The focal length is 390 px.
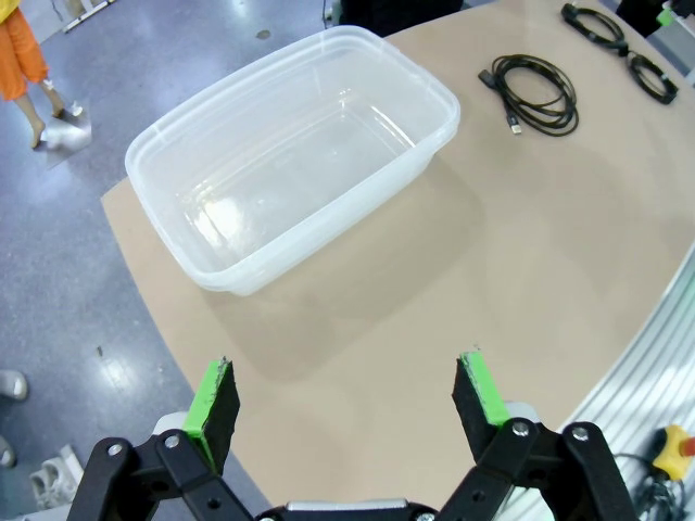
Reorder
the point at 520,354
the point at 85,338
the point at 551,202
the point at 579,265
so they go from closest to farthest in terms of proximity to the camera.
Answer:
the point at 520,354 < the point at 579,265 < the point at 551,202 < the point at 85,338

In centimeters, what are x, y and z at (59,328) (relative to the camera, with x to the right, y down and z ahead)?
(-120.0, 25.5, 132.5)

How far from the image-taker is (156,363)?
1307 mm

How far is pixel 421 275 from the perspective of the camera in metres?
0.447

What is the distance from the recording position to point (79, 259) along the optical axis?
56.06 inches

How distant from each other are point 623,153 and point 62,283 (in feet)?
6.271

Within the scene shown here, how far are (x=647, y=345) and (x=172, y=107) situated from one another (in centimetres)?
200.1

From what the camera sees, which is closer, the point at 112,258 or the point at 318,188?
the point at 318,188

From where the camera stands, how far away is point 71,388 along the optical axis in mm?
1252

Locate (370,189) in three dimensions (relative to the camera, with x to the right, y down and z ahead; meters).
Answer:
(0.023, -0.073, 0.361)

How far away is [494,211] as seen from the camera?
1.563 feet

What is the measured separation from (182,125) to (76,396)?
4.584 feet

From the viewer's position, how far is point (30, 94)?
177.6 cm

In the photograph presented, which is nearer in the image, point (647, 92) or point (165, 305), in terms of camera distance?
point (165, 305)

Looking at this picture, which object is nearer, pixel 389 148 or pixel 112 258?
pixel 389 148

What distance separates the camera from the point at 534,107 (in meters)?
0.529

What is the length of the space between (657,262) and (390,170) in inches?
17.44

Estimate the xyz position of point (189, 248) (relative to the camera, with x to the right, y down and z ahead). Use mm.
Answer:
(-163, -20, 389)

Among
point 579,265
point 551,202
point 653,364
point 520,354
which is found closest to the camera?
point 520,354

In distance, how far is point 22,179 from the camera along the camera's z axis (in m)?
1.567

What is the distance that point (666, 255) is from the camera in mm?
462

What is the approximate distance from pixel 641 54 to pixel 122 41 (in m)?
2.596

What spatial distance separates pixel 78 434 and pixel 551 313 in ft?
5.327
